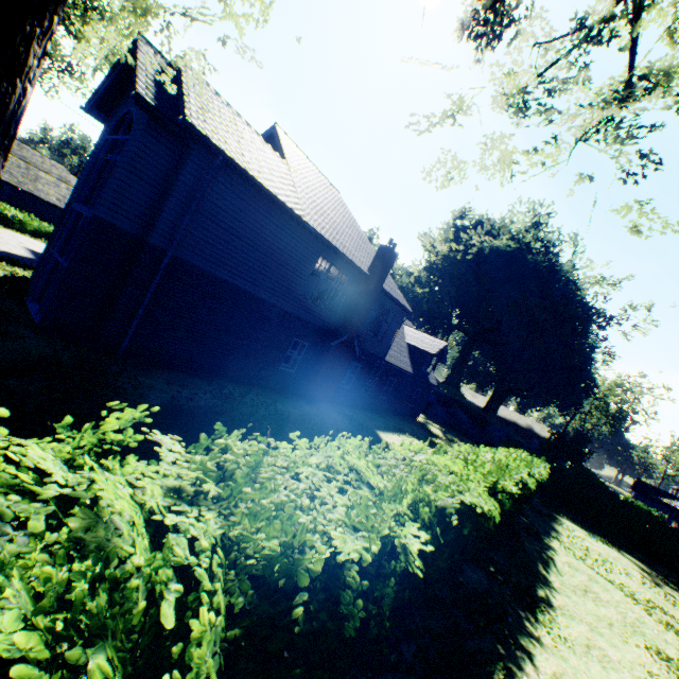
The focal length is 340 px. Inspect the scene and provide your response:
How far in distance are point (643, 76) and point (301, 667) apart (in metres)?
6.71

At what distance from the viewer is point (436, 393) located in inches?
1670

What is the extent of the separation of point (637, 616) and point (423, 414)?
2674 centimetres

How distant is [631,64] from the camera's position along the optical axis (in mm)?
4523

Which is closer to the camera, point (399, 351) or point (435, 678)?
point (435, 678)

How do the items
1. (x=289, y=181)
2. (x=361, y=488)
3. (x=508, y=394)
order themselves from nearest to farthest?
(x=361, y=488), (x=289, y=181), (x=508, y=394)

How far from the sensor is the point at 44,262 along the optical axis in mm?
11344

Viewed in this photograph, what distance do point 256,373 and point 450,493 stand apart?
10.6 m

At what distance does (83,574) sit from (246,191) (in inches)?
460

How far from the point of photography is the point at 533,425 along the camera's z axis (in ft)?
229

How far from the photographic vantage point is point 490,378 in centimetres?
6481

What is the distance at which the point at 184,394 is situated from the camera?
10.1m

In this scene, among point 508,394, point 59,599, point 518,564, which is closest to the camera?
point 59,599

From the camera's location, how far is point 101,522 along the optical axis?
1.94 m

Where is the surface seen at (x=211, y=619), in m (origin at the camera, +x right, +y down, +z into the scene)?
(-0.68, 1.49, 1.81)

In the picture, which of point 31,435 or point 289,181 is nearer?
point 31,435

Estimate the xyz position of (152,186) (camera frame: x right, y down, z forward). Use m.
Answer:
(-5.45, -4.46, 9.88)

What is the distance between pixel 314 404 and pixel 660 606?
1573cm

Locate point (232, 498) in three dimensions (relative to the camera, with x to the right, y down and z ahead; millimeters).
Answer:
(-810, 1205, 2580)

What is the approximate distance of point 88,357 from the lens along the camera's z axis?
29.4 ft

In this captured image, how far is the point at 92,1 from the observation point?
3.47 metres

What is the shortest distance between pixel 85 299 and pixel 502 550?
15.0 m

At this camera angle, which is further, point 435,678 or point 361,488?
point 435,678
